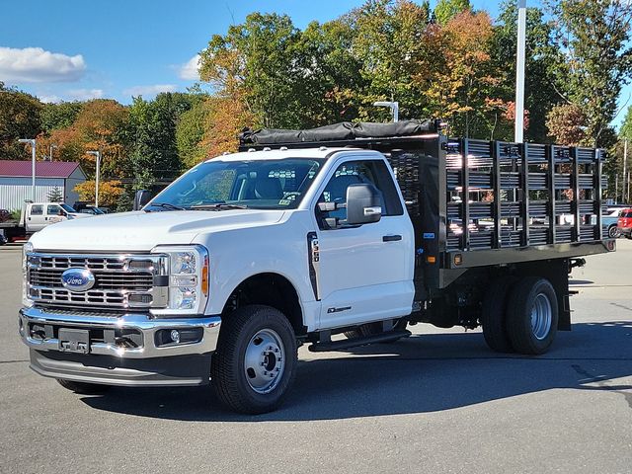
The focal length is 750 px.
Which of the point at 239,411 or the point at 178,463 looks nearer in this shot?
the point at 178,463

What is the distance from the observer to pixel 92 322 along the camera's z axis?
227 inches

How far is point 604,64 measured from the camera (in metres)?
38.5

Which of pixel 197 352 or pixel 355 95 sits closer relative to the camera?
pixel 197 352

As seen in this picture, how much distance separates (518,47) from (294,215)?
1288 centimetres

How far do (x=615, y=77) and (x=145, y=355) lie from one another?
38.9m

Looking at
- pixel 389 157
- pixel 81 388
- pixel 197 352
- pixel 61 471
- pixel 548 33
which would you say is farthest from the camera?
pixel 548 33

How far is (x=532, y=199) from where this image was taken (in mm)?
9195

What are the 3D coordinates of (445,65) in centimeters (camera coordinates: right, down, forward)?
(783, -1033, 4516)

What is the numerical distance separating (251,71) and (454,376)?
135 ft

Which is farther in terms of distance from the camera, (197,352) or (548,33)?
(548,33)

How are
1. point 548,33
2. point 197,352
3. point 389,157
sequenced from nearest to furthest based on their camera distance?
point 197,352 < point 389,157 < point 548,33

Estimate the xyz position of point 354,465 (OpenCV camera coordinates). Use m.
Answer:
(0.25, 1.51, 4.95)

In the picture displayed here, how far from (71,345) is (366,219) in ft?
8.94

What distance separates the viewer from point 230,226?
6035 mm

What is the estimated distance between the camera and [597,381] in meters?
7.64

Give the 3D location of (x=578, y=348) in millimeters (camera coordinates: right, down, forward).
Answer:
(3423, 1450, 9773)

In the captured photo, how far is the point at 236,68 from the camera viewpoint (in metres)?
48.4

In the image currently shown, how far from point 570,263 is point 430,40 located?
36.1m

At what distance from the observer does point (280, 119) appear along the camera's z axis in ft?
160

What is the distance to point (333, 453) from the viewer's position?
5.20 metres

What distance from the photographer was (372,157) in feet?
25.0

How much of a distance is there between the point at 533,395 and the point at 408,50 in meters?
38.6
